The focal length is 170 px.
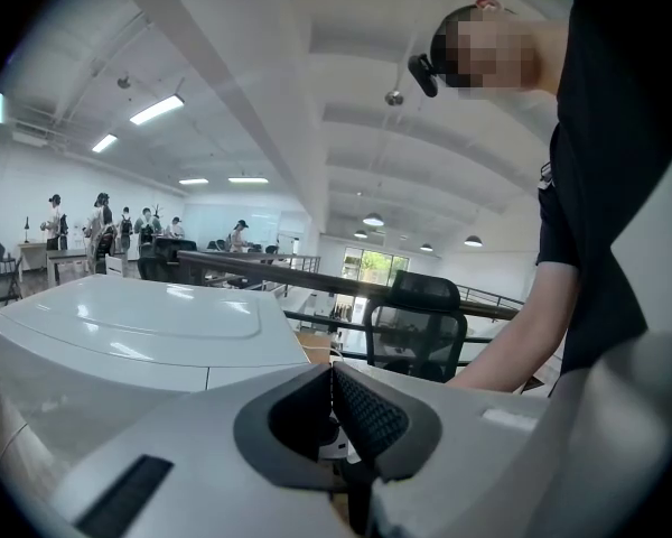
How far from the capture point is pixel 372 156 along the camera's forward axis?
11.142 ft

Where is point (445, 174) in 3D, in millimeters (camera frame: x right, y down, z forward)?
(2548, -2234, 3283)

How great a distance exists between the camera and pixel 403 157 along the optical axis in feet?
10.50

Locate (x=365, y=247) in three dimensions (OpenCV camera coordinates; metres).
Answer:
(0.985, -0.729, 5.533)

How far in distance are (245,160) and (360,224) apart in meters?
3.96

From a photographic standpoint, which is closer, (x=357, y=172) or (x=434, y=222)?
(x=357, y=172)

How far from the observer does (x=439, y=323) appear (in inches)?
27.87

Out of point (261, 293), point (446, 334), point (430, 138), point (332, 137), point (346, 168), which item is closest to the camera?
point (261, 293)

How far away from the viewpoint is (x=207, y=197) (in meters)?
4.84

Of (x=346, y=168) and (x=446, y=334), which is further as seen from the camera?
(x=346, y=168)

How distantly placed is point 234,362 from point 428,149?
4.13 meters

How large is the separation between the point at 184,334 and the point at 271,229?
16.874ft

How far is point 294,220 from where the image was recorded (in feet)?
15.98

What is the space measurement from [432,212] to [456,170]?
1699mm

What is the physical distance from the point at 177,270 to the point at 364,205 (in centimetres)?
520.5

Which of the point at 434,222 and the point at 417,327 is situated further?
the point at 434,222

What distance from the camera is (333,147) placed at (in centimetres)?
334.1

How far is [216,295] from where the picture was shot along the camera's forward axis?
0.29m

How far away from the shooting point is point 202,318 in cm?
18.8

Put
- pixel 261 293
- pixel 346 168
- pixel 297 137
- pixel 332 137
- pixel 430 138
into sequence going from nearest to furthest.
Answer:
pixel 261 293 → pixel 297 137 → pixel 430 138 → pixel 332 137 → pixel 346 168

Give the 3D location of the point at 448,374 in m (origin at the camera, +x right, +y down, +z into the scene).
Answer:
(0.546, 0.507, 0.642)

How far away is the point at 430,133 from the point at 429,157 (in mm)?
625

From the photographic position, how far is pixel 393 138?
2.76 m
